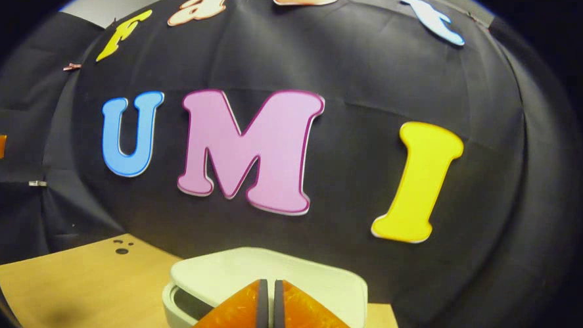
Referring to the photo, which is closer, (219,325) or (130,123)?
(219,325)

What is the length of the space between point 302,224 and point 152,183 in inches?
18.26

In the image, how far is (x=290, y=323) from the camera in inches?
2.86

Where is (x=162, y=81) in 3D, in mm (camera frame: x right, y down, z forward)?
(-365, -294, 487)

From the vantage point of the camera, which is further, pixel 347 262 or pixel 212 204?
pixel 212 204

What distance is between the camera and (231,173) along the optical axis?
47.4 cm

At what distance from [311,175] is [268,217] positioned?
15.2cm

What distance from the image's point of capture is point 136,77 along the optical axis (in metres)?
0.478

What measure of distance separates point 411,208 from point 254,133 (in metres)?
0.390

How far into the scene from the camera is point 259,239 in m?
0.489

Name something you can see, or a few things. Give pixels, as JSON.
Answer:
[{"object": "lid", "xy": [272, 271]}]

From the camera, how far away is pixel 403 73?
37.5 cm

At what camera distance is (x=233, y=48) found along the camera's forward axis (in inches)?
17.88

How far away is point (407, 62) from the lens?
1.216ft

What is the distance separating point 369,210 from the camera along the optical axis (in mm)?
419

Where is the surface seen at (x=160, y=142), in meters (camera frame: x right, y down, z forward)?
(-0.364, -0.083, 0.509)

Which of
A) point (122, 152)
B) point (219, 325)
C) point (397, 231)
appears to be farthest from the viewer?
point (122, 152)

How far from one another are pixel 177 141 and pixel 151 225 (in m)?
0.370
